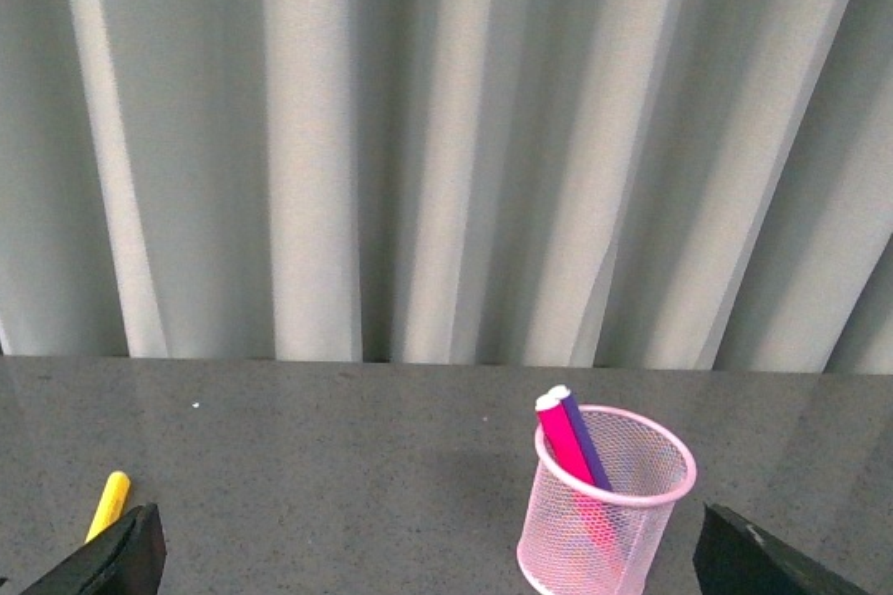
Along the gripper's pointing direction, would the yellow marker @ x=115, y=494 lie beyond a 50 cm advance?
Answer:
no
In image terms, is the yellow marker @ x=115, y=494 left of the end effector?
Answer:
yes
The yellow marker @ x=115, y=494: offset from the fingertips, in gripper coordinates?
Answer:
left by 18.3 cm, then down by 22.5 cm, then forward by 29.0 cm
